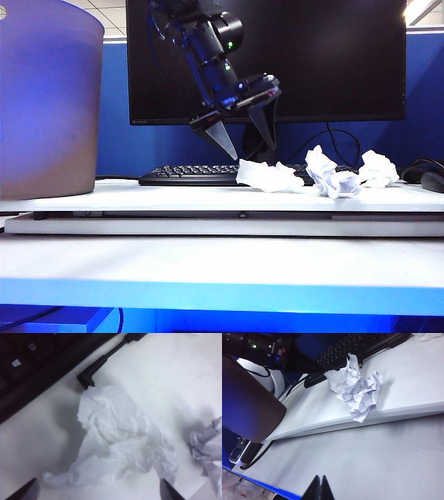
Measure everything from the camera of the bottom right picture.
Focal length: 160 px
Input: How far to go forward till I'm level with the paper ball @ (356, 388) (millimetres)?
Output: Approx. 181 millimetres
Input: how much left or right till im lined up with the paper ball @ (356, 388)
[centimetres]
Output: 3.9 centimetres to the right
